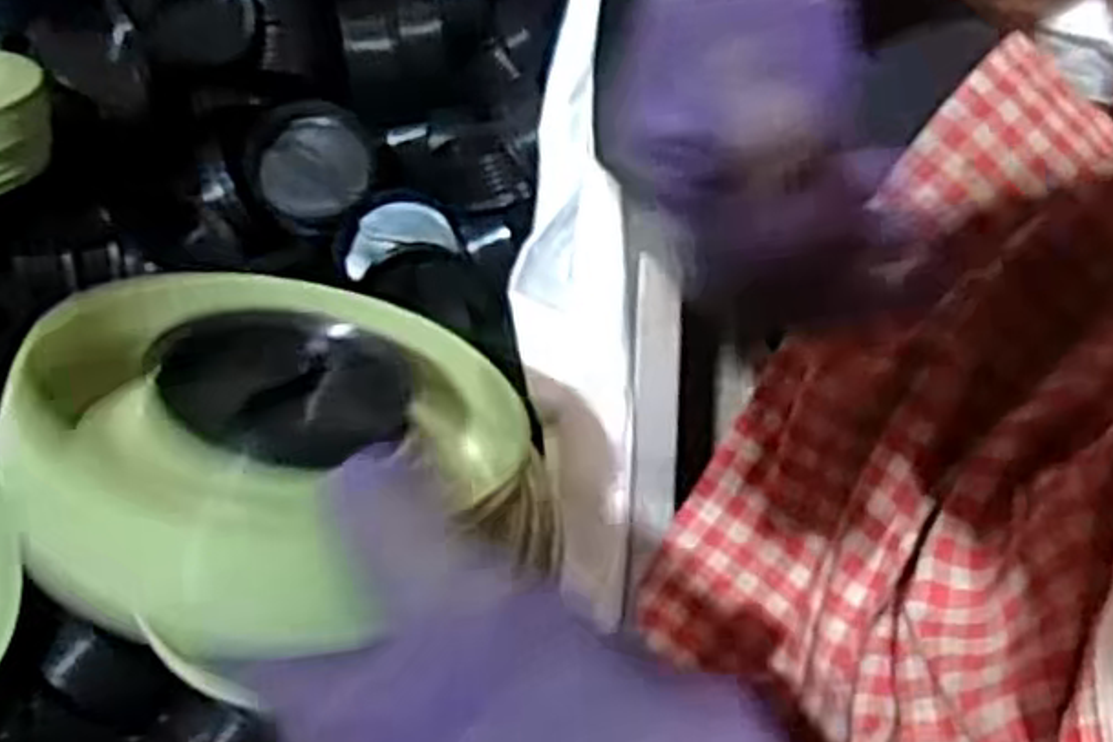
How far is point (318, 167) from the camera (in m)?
0.624
